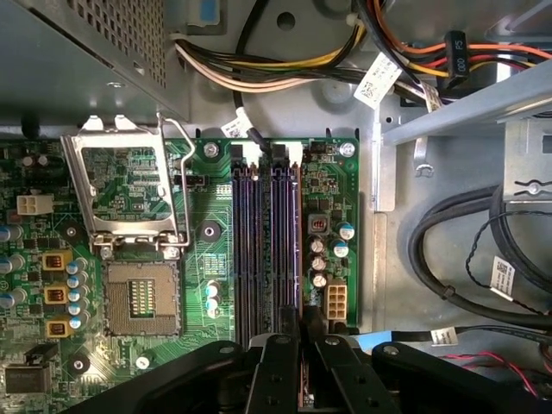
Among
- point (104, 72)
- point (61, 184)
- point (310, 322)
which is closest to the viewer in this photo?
point (104, 72)

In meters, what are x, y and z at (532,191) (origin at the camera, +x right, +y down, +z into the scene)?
(0.107, -0.008, 0.141)

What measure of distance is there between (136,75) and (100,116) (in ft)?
0.17

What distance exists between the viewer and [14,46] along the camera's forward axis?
0.08 meters

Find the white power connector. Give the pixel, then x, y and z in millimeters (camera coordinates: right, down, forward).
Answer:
[335,302], at (31, 48, 177)

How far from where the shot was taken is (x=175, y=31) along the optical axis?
6.46 inches

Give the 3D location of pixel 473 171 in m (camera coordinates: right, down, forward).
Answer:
(0.115, -0.023, 0.197)

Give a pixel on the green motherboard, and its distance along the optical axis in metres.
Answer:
(337,190), 0.184 metres

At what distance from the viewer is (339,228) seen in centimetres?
17.7

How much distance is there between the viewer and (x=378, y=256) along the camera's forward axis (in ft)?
0.66

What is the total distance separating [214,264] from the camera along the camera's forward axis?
186 mm

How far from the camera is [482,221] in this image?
201 mm

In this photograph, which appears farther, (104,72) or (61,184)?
(61,184)

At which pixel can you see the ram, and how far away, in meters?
[298, 241], 0.174 meters

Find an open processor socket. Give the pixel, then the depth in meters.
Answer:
(142,297), 0.186 meters

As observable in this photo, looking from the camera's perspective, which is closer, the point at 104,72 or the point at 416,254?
the point at 104,72

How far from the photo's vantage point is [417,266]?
19.5cm

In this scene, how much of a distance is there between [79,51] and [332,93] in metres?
0.14

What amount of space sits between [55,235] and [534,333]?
0.26 metres

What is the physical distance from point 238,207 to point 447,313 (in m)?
0.14

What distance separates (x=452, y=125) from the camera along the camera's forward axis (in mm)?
118
